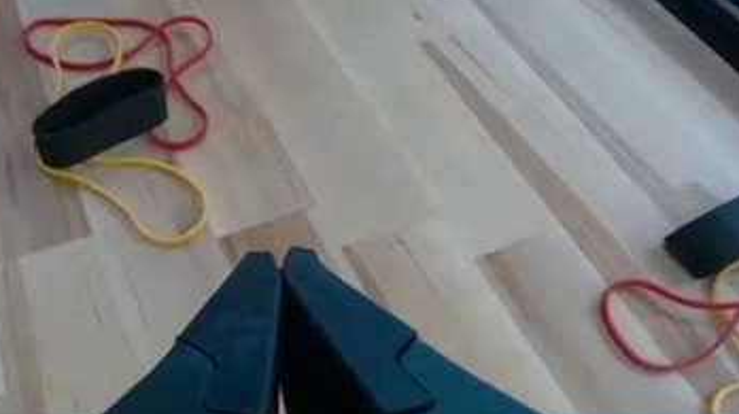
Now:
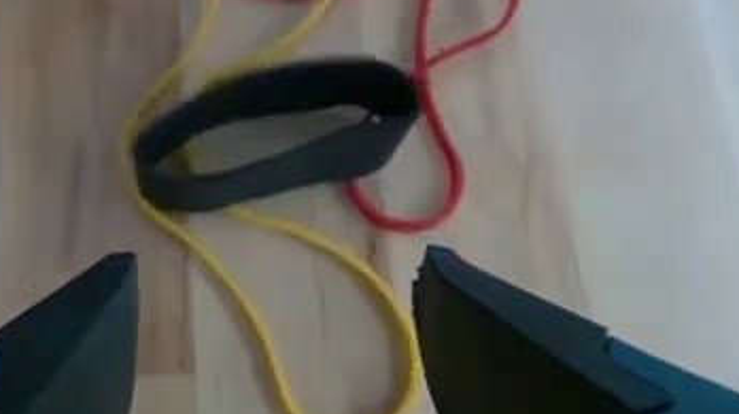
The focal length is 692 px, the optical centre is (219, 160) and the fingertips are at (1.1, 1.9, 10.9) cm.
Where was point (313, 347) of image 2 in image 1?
[151, 206]
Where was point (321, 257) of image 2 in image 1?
[145, 168]
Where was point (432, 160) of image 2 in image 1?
[190, 113]
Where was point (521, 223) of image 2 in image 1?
[244, 130]
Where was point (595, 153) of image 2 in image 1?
[273, 91]
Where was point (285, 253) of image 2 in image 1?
[126, 172]
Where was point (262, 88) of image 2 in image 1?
[90, 91]
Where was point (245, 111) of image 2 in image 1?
[86, 112]
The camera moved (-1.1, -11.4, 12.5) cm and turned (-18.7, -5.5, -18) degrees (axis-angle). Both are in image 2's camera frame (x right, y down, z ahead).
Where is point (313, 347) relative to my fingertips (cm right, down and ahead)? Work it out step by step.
Match in image 1: (151, 206)
Lens distortion: small
Corrected for the turn = (151, 206) rotated by (18.7, 5.5, 18) degrees = (241, -34)
Shift in y = -34 − 347 = -381 px
Pixels from centre = -34 − 160 = -194 px
Depth = (focal length × move down − pixels from centre × move ahead) ÷ shift = (692 × (-11.4) − (-194) × 12.5) ÷ (-381) = (-7888.8 − (-2425)) ÷ (-381) = -5463.8 ÷ (-381) = 14.3 cm
Right of the camera = (x − centre x) × depth ÷ focal length = (313 − 219) × 14.3 ÷ 692 = 1.9 cm
Down from the camera = (y − centre y) × depth ÷ focal length = (347 − 160) × 14.3 ÷ 692 = 3.9 cm
Offset = (right, down, depth) − fingertips = (1.9, 3.9, 14.3) − (1.1, 1.9, 10.9) = (0.8, 2.0, 3.4) cm
Between the fingers? no
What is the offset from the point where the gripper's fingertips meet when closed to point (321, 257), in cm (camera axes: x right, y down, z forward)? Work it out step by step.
Match in image 1: (145, 168)
Lens distortion: small
Corrected for the turn = (145, 168) rotated by (18.7, 5.5, 18) degrees = (247, -75)
Shift in y = -75 − 257 = -332 px
Pixels from centre = -75 − 160 = -235 px
Depth = (focal length × move down − pixels from centre × move ahead) ÷ shift = (692 × (-11.4) − (-235) × 12.5) ÷ (-332) = (-7888.8 − (-2937.5)) ÷ (-332) = -4951.3 ÷ (-332) = 14.9 cm
Right of the camera = (x − centre x) × depth ÷ focal length = (321 − 219) × 14.9 ÷ 692 = 2.2 cm
Down from the camera = (y − centre y) × depth ÷ focal length = (257 − 160) × 14.9 ÷ 692 = 2.1 cm
Offset = (right, down, depth) − fingertips = (2.2, 2.1, 14.9) − (1.1, 1.9, 10.9) = (1.1, 0.2, 4.0) cm
Between the fingers? no
